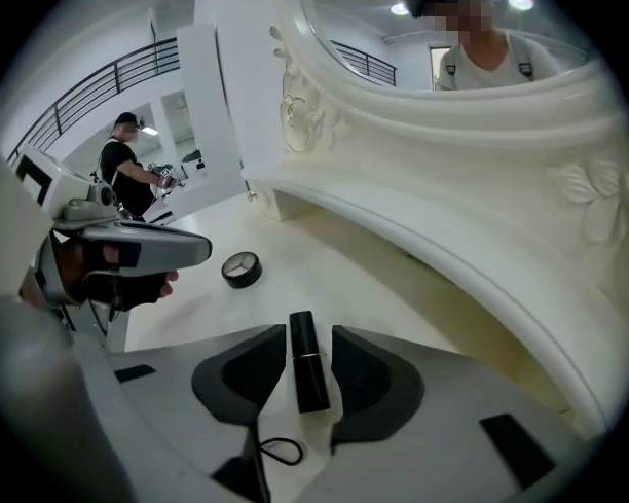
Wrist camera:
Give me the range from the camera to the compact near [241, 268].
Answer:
around 17.6 cm
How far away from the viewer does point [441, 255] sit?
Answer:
around 6.6 cm
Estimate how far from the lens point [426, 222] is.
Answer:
around 8.3 cm
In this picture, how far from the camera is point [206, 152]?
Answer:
around 83.7 cm
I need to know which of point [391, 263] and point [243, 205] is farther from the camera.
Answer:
point [243, 205]
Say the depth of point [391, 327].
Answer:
around 12.6 cm
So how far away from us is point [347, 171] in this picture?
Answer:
around 20.8 cm
